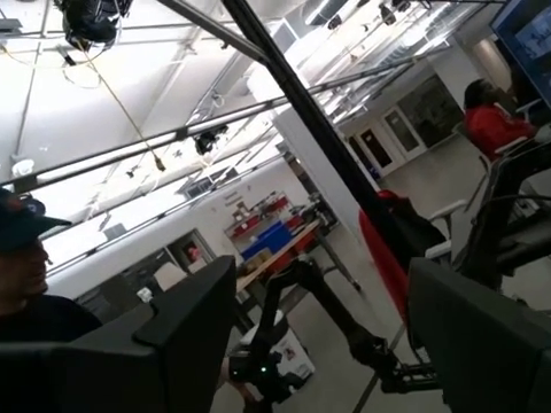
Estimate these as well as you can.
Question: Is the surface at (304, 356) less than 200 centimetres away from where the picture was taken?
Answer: No

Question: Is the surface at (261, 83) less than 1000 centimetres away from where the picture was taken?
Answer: Yes

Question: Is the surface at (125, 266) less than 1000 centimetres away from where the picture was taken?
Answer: Yes

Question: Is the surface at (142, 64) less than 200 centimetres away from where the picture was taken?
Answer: No

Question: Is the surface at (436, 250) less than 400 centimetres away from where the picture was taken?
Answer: Yes

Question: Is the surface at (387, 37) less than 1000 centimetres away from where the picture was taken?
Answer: Yes

